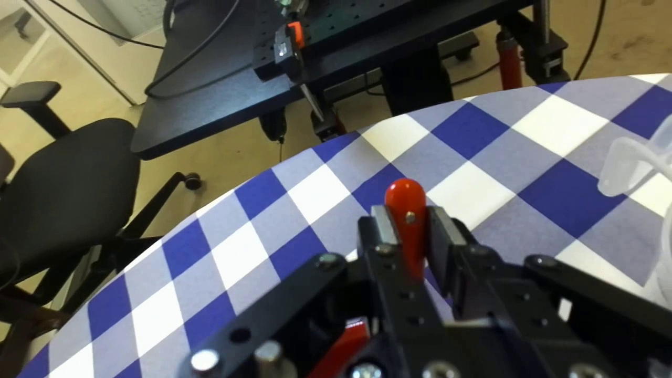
In this image, the depth of pixel (96, 146) is roughly 97.4 cm.
Measured from the camera, pixel (338, 283) is 11.0 cm away.
The z-distance from the camera to the black platform at (221, 104) is 39.1 cm.
